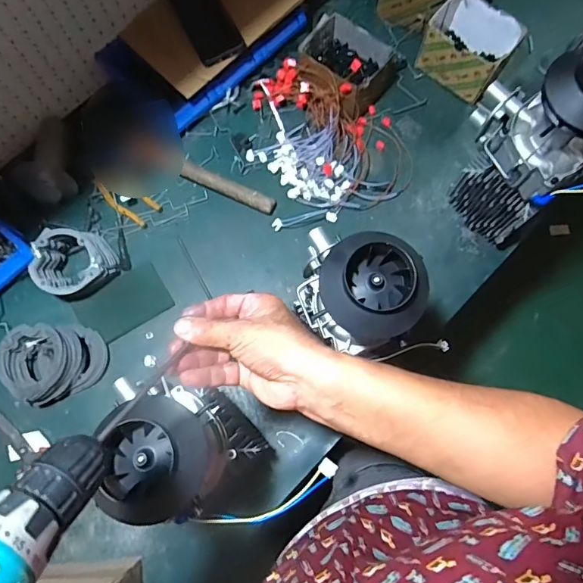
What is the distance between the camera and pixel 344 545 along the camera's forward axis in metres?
0.36

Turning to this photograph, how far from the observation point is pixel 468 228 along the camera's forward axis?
2.515ft

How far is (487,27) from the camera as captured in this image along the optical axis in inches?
30.62

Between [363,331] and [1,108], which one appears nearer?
[363,331]

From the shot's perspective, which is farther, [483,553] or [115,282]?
[115,282]

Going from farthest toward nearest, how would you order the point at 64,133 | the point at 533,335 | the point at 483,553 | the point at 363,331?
the point at 533,335 → the point at 64,133 → the point at 363,331 → the point at 483,553

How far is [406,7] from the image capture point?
81.1 cm

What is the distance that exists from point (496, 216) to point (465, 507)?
434 millimetres

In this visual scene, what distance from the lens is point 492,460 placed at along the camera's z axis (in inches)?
13.06

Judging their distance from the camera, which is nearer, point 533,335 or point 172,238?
point 172,238

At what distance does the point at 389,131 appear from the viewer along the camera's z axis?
31.91 inches

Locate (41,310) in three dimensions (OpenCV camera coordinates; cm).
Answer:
(-41.3, 3.0, 75.8)

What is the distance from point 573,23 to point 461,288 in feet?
2.06

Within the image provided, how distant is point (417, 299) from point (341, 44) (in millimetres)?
589

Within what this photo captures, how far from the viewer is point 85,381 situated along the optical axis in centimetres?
71.8

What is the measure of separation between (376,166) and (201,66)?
0.34 metres

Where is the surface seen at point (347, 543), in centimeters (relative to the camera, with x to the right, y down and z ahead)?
(4.5, 20.2, 36.3)

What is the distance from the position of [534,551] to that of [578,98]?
0.44 metres

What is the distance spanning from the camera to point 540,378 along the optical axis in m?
1.38

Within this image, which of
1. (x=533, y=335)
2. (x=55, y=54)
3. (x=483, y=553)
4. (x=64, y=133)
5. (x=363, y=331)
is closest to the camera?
(x=483, y=553)

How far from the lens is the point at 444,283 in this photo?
0.75 meters

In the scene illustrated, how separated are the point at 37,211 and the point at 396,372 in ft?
2.30

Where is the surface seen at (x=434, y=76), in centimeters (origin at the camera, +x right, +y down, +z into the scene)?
(26.5, -39.6, 81.8)
